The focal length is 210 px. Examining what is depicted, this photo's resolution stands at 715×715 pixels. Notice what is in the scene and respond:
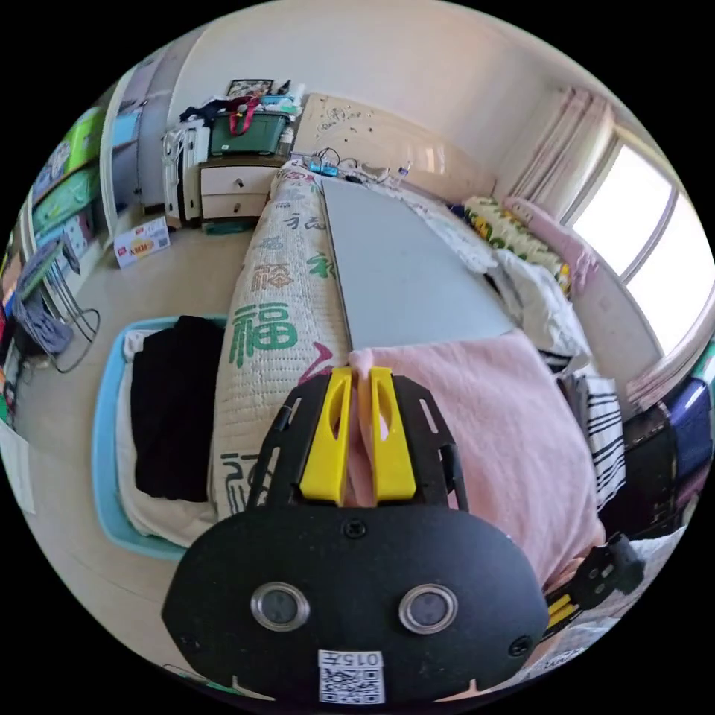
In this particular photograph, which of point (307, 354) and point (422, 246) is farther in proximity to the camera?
point (422, 246)

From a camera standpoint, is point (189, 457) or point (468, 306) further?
point (468, 306)

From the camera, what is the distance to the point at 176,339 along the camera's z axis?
416mm

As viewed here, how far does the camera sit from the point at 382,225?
0.653 metres

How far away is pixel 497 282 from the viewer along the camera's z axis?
0.663 m

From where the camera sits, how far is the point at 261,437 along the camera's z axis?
211 mm

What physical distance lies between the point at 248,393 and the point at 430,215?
4.729 ft

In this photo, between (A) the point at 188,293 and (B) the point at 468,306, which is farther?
(A) the point at 188,293

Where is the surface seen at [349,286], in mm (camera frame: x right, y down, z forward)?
(-21, -147, 379)

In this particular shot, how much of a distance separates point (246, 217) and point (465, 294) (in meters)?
1.610

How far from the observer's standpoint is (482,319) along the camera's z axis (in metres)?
0.487

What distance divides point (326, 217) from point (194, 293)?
88.7 cm

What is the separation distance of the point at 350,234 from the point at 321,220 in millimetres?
144

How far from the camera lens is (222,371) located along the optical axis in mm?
264

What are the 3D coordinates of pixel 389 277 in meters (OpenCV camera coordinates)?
(0.065, -0.195, 0.443)

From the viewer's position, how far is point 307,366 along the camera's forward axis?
0.274 metres

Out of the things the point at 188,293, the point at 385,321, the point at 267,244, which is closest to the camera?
the point at 385,321

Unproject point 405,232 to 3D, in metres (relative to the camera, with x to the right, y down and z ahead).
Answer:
(0.168, -0.497, 0.682)

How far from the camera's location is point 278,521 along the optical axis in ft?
0.152

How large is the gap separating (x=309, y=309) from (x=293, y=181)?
3.287 ft

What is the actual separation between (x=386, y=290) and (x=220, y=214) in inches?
63.38

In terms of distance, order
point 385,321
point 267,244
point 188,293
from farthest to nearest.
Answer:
point 188,293 → point 267,244 → point 385,321

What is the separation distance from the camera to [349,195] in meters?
0.807
